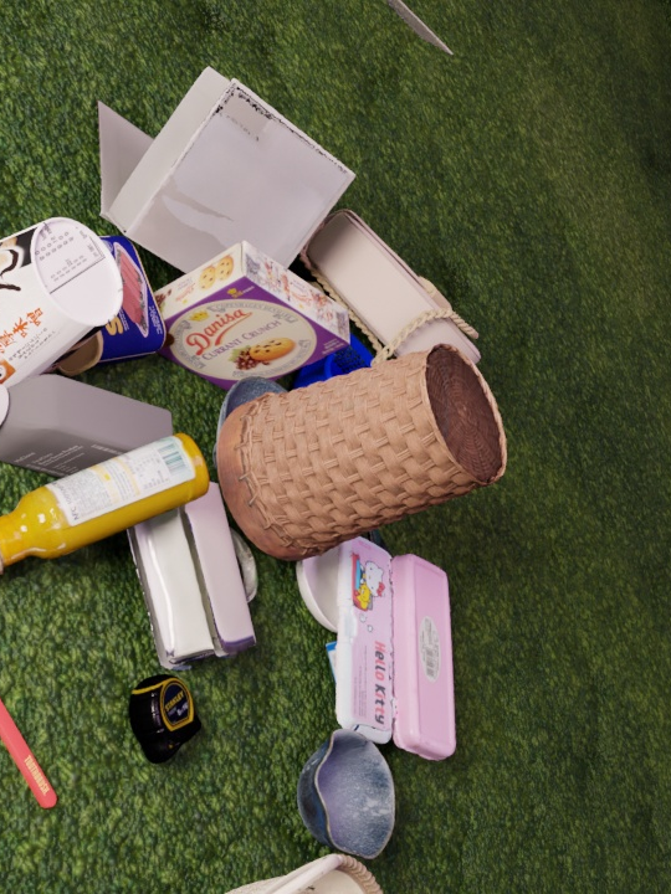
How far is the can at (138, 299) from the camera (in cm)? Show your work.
Edges: (123, 236), (71, 376)
Actual size ~ 12.8 cm
Size in the image = sqrt((123 - 71)**2 + (376 - 236)**2) = 149 px
Focal length ~ 1140 px
Depth = focal length * actual size / size in the image = 1140 * 12.8 / 149 = 97.9 cm
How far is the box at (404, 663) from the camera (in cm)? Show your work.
Edges: (411, 554), (419, 756)
Actual size ~ 19.7 cm
Size in the image = sqrt((419 - 411)**2 + (756 - 554)**2) = 202 px
Depth = focal length * actual size / size in the image = 1140 * 19.7 / 202 = 111.2 cm
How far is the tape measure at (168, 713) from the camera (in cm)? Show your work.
Edges: (139, 682), (175, 753)
Actual size ~ 6.3 cm
Size in the image = sqrt((175 - 139)**2 + (753 - 682)**2) = 80 px
Depth = focal length * actual size / size in the image = 1140 * 6.3 / 80 = 89.8 cm
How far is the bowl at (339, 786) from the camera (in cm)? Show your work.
Edges: (345, 729), (345, 853)
Actual size ~ 11.0 cm
Size in the image = 853 - 729 = 124 px
Depth = focal length * actual size / size in the image = 1140 * 11.0 / 124 = 101.1 cm
